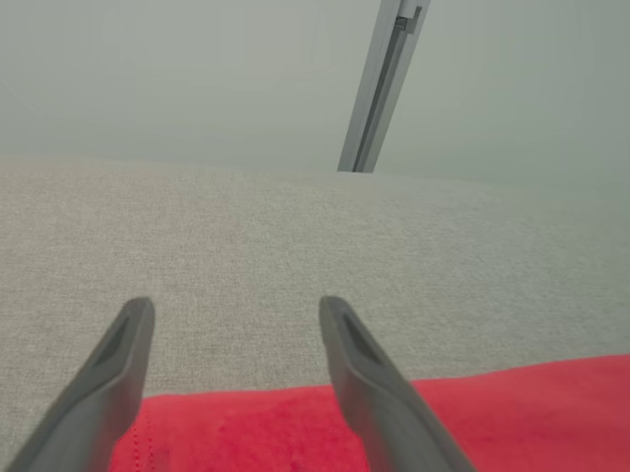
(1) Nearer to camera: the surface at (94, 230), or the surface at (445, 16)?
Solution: The surface at (94, 230)
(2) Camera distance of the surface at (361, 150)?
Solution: 73.5 centimeters
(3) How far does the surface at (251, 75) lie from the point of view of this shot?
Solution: 61.6 centimeters
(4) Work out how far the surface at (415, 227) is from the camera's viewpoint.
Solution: 32.7 centimeters
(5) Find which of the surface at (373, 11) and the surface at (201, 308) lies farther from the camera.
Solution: The surface at (373, 11)
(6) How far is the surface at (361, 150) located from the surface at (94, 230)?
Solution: 55.0 centimeters
